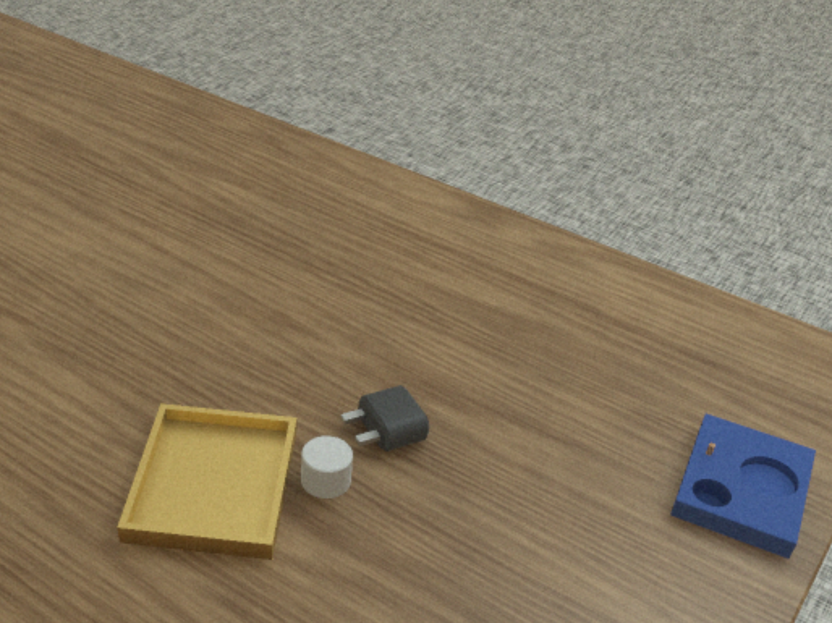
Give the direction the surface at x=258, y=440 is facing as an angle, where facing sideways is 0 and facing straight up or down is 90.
90 deg
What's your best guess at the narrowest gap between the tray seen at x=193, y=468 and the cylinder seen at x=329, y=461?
8 mm
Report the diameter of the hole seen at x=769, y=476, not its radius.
36 mm
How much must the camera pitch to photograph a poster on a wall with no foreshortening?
37 deg
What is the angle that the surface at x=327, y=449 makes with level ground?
0 deg
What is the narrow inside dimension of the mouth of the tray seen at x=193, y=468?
82 mm
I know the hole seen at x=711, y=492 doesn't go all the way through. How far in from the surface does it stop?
13 mm
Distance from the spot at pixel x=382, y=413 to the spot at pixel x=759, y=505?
238 mm
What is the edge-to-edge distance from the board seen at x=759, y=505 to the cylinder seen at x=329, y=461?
200 mm
